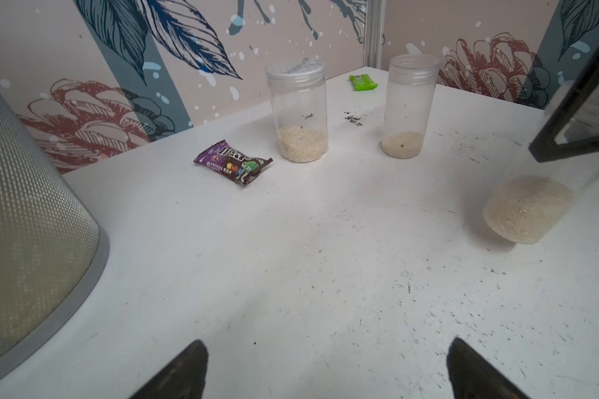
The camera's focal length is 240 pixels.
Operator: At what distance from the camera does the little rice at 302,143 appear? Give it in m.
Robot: 0.369 meters.
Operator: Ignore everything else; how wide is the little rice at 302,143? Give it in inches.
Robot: 2.0 inches.
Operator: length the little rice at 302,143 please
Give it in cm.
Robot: 7.6 centimeters.
